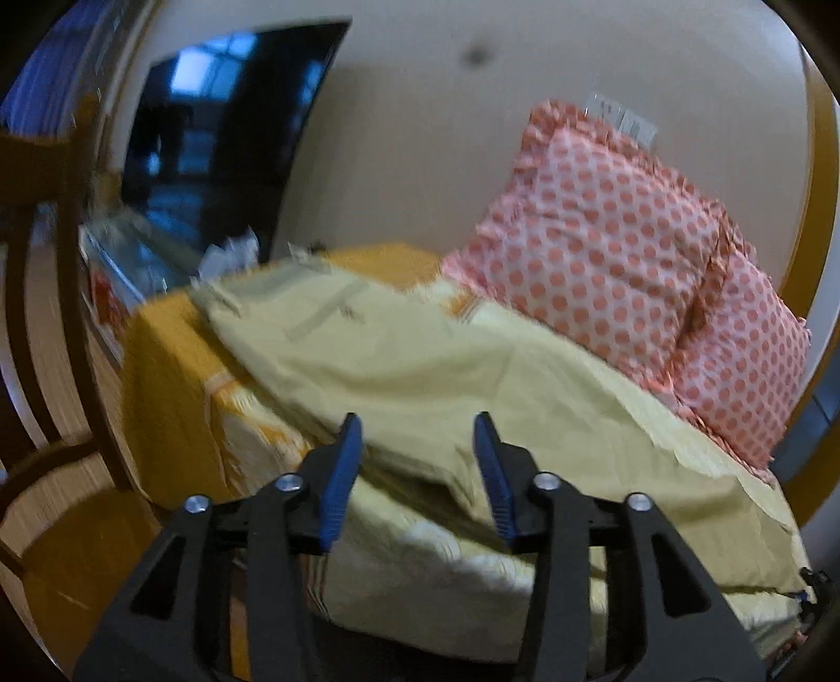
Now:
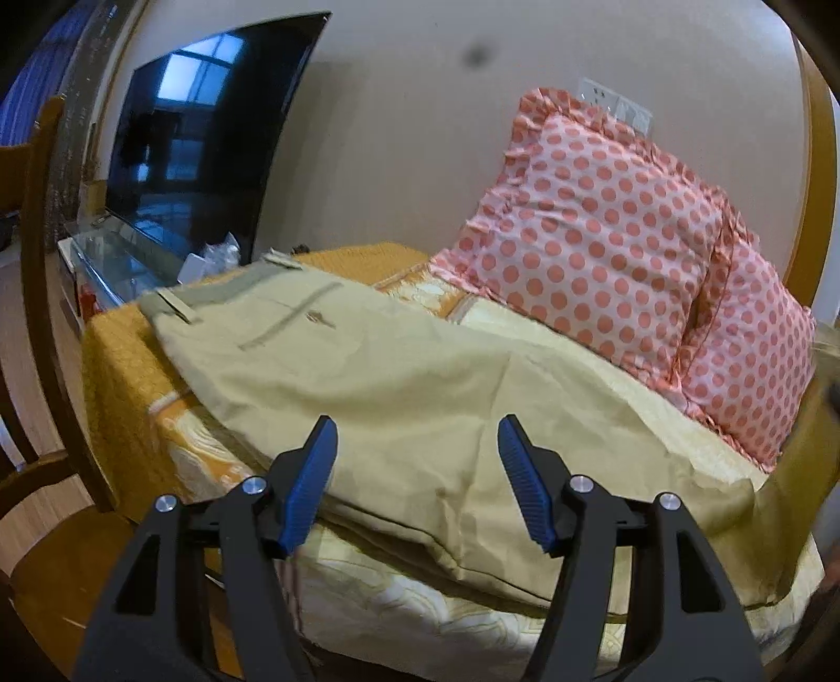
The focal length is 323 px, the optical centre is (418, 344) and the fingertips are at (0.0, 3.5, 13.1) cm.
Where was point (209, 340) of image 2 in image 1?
[257, 327]
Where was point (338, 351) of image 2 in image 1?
[368, 341]
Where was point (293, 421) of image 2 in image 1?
[339, 395]
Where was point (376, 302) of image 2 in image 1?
[396, 301]
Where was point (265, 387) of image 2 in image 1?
[312, 368]
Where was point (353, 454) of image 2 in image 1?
[384, 425]
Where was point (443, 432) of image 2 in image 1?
[456, 411]
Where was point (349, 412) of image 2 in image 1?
[381, 391]
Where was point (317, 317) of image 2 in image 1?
[349, 312]
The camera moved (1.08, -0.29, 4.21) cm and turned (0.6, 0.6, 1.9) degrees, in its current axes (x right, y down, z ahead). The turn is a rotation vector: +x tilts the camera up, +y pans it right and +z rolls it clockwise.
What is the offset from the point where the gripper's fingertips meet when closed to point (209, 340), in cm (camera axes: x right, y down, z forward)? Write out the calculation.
Match in image 1: (257, 327)
Lens distortion: too large to triangulate
Estimated depth: about 16.6 cm
Right of the camera: about -12.7 cm
Down from the camera: about -0.3 cm
Offset = (right, down, depth) - fingertips = (-12.7, -0.3, 16.6) - (0.0, 3.5, 13.1) = (-12.7, -3.8, 3.5) cm
Between the fingers? no
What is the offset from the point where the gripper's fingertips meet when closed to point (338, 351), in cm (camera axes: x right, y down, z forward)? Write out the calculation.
Match in image 1: (368, 341)
Lens distortion: small
With the camera's turn undone = (368, 341) rotated by (-0.6, -0.6, -1.9) degrees = (365, 346)
Shift in x = 365 - 338 = 27 px
Pixels from centre = 365 - 418 = -53 px
Depth = (focal length * move right - pixels from centre * move ahead) / shift = (323 * 1.08 - (-53) * 4.21) / 27 = (348.84 - (-223.13)) / 27 = 571.97 / 27 = 21.2 cm
Right of the camera: about -5.4 cm
Down from the camera: about 0.4 cm
Offset = (right, down, depth) - fingertips = (-5.4, 0.4, 21.2) - (0.0, 3.5, 13.1) = (-5.4, -3.1, 8.1) cm
Between the fingers? no
